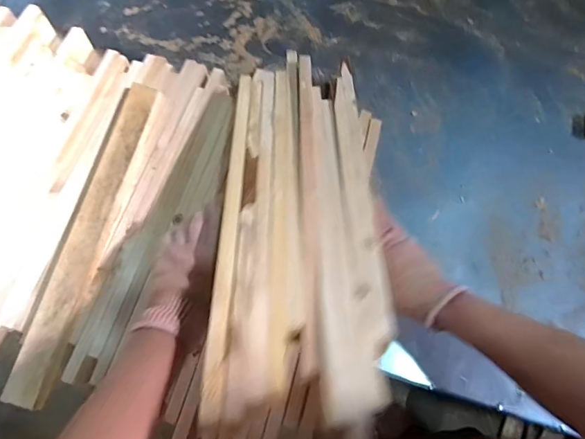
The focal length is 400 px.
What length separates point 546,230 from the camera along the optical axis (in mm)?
671

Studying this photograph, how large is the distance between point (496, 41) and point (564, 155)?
0.927 ft

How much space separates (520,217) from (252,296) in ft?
1.662

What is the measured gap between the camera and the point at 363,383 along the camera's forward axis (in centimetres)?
37.9

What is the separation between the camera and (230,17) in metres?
0.834

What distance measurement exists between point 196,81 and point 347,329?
1.721 ft

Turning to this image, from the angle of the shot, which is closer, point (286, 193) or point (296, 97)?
point (286, 193)

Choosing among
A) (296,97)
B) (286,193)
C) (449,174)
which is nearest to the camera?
(286,193)

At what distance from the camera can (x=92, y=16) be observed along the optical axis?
0.840 metres

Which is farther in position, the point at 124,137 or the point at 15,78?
the point at 15,78

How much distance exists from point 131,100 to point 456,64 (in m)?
0.623

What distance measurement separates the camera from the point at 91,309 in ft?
1.871

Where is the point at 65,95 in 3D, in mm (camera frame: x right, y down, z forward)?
(-399, -218, 707)

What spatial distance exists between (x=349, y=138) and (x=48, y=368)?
50.3 centimetres

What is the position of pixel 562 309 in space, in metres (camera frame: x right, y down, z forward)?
(0.415, 0.139, 0.621)

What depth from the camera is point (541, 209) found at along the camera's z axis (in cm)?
68.2

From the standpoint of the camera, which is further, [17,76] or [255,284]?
[17,76]

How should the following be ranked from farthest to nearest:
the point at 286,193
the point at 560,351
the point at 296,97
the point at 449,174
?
the point at 449,174
the point at 296,97
the point at 286,193
the point at 560,351

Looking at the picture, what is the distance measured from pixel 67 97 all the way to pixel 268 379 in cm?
61.7

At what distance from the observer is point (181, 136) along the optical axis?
2.213ft

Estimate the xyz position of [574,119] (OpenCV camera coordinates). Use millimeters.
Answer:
(530, -188, 747)

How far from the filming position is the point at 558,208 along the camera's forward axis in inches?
26.73

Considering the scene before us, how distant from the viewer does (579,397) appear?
1.138 ft
